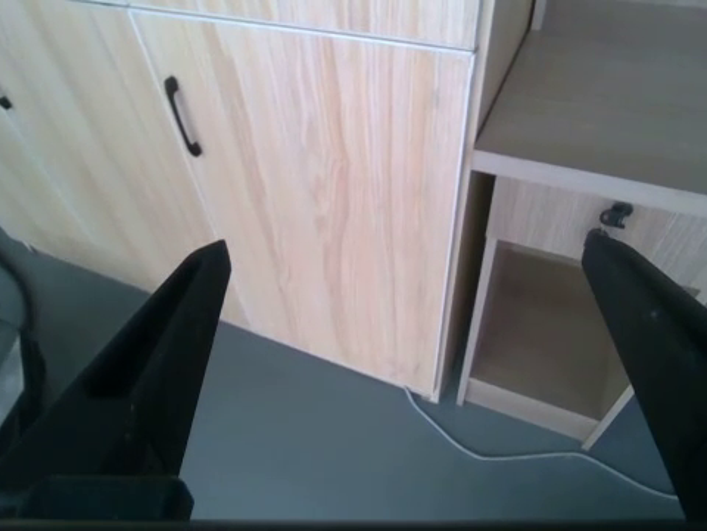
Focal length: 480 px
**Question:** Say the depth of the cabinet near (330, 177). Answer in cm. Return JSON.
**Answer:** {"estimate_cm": 63.6}

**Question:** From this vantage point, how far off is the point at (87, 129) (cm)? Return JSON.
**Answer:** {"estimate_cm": 77.5}

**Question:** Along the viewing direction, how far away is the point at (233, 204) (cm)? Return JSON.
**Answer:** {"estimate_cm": 75.7}

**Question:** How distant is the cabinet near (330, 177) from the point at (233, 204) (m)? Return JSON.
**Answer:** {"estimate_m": 0.198}

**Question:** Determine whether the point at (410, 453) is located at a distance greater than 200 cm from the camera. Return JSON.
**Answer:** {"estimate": false}

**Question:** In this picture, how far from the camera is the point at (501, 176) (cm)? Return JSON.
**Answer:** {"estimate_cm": 54.7}

